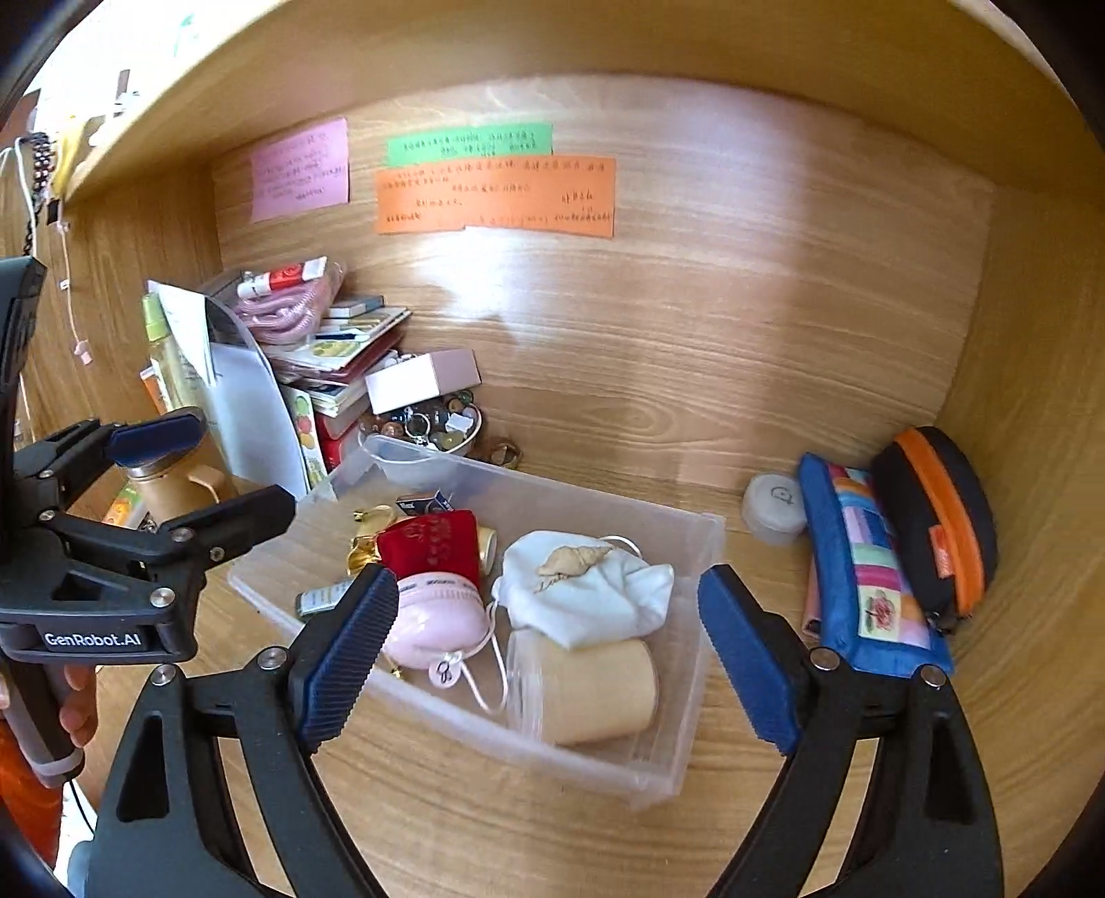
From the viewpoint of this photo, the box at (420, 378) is thirteen inches away.
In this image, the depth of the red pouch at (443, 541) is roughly eleven inches.
